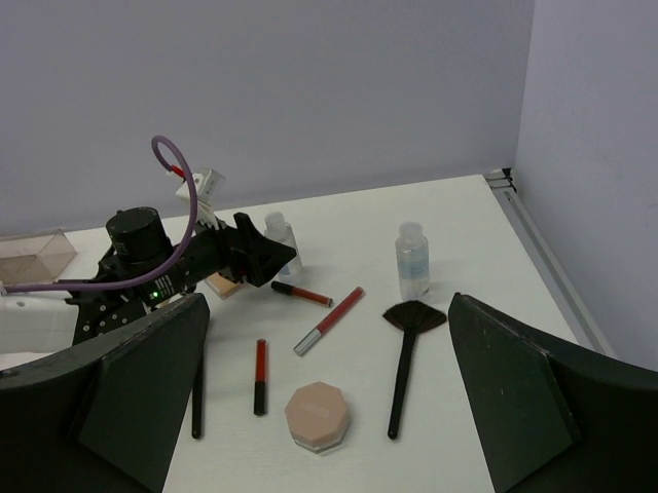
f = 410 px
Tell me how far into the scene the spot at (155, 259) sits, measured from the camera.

17.9 inches

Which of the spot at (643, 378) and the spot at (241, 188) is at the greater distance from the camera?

The spot at (241, 188)

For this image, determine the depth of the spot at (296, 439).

16.4 inches

